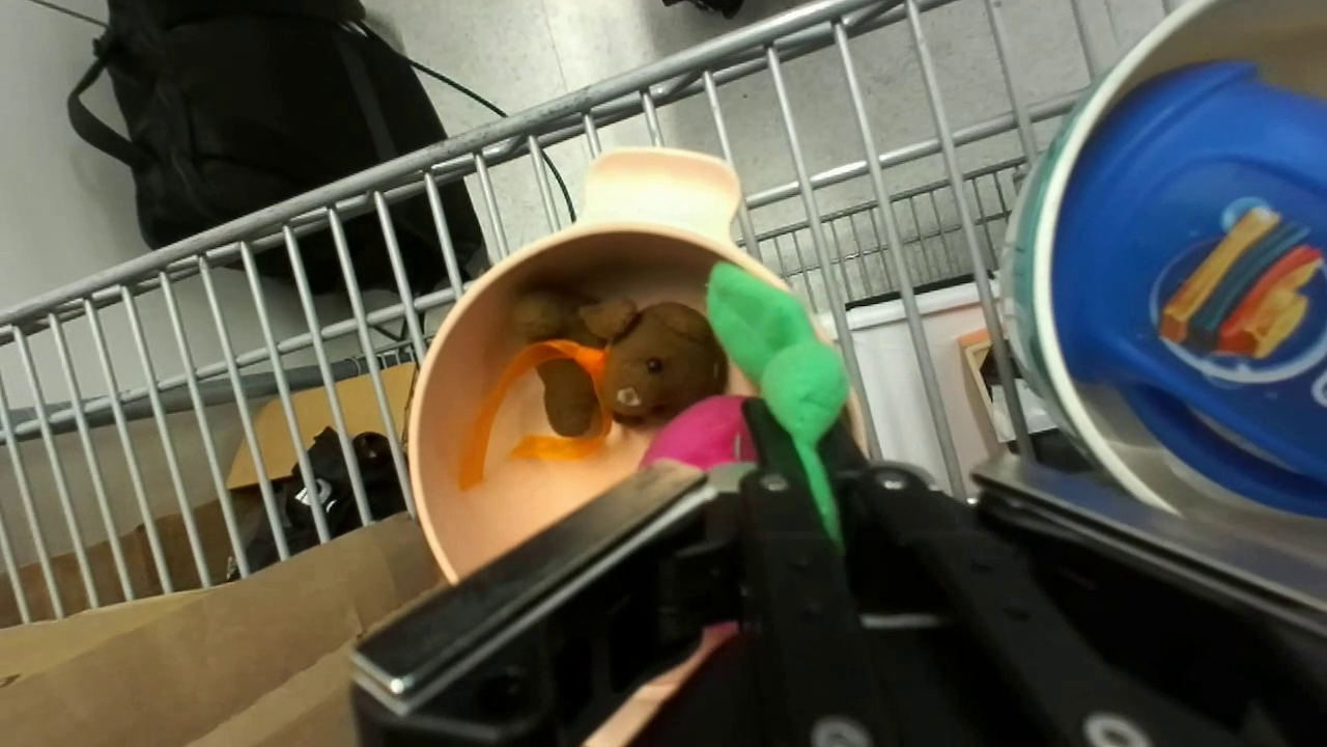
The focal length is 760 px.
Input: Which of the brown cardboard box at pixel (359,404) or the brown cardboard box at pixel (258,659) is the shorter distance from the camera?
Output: the brown cardboard box at pixel (258,659)
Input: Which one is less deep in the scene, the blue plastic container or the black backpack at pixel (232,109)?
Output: the blue plastic container
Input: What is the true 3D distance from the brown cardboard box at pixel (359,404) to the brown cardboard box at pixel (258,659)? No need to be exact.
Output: 58 cm
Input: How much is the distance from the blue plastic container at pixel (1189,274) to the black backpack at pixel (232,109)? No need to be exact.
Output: 75 cm
